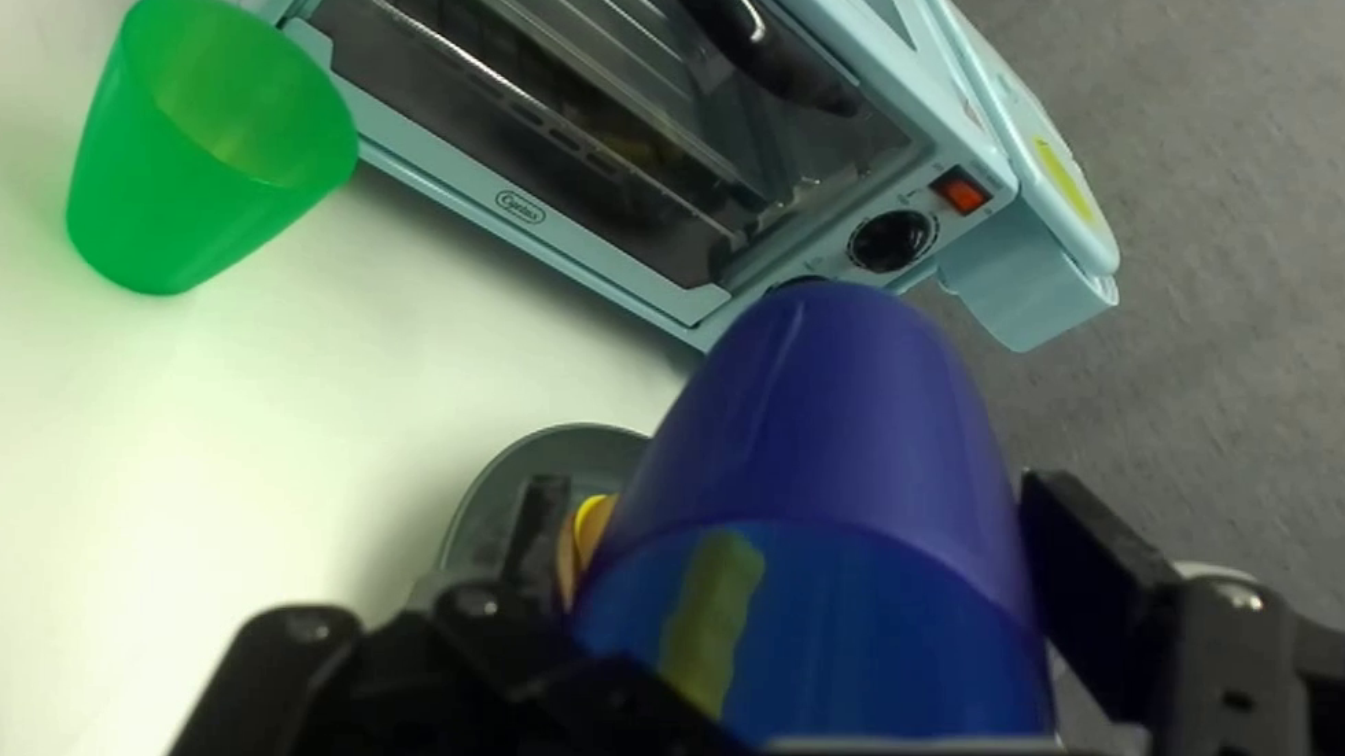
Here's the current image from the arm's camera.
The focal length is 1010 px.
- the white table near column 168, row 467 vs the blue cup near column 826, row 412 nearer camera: blue cup
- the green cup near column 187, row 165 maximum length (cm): 9.9
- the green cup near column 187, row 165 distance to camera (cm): 29.9
